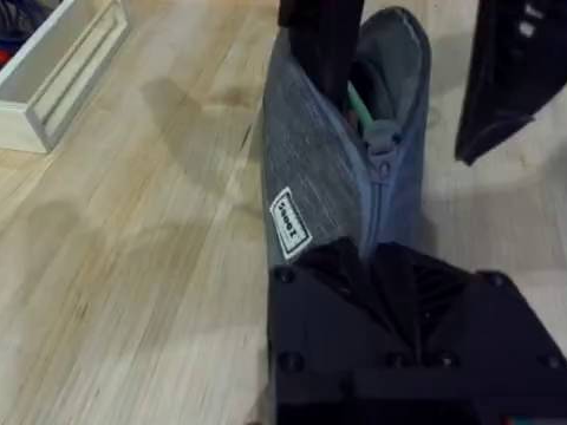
**What's the z-distance of the surface at column 362, row 206 from the camera?**
21.1 centimetres

**What's the z-distance of the surface at column 161, row 85 from the camera?**
37.8 centimetres

**What's the z-distance of the surface at column 213, row 355 from the camera?**
23.6 centimetres

**What's the z-distance of the surface at column 130, row 142 from the camera?**
33.4 centimetres

